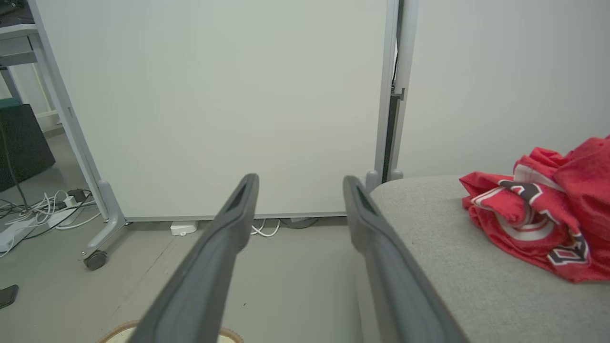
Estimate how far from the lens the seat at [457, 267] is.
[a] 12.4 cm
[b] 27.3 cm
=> b
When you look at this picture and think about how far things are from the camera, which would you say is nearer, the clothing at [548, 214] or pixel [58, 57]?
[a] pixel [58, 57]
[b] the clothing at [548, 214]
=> b
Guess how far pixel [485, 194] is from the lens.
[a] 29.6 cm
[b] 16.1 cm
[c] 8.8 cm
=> a
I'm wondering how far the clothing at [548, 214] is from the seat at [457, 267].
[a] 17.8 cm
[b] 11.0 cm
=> b
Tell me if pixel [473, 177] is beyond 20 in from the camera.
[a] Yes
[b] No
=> b
